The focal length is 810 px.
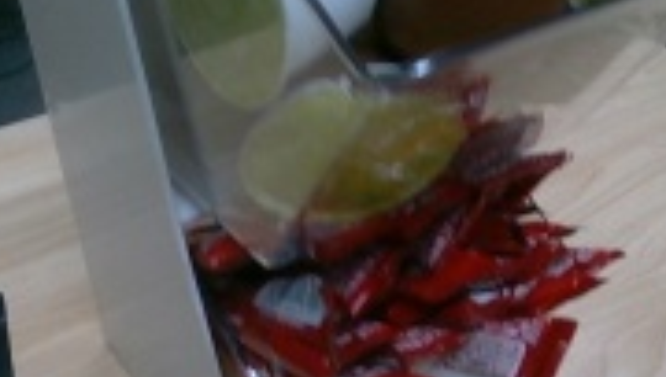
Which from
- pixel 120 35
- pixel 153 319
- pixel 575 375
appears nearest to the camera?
pixel 120 35

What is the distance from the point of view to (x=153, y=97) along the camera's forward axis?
21.9 cm

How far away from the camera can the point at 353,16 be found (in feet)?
0.558

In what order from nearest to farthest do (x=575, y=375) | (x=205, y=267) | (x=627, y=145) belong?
(x=205, y=267) → (x=575, y=375) → (x=627, y=145)

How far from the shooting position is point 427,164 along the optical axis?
0.202 meters

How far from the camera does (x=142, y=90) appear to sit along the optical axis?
205 mm

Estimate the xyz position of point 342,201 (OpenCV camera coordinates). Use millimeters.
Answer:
(2, 3, 197)

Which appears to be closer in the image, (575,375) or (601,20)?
(601,20)

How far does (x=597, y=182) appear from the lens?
18.22 inches

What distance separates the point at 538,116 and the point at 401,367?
79mm

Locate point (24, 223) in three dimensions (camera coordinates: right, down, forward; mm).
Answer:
(-163, 19, 419)

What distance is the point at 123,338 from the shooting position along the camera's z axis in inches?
12.76

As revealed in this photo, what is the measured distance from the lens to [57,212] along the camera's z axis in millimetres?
427

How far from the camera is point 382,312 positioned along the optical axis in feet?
0.779

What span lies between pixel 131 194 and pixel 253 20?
10.1 centimetres

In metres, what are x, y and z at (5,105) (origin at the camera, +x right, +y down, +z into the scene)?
(-0.701, -0.176, 1.726)

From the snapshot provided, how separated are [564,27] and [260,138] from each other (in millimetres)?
66

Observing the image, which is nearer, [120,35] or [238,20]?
[238,20]

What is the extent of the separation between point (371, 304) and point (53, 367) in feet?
0.582

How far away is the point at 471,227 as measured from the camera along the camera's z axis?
246mm

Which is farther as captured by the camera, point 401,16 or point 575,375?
point 575,375

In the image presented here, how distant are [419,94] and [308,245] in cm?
7.2

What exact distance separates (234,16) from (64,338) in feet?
0.782
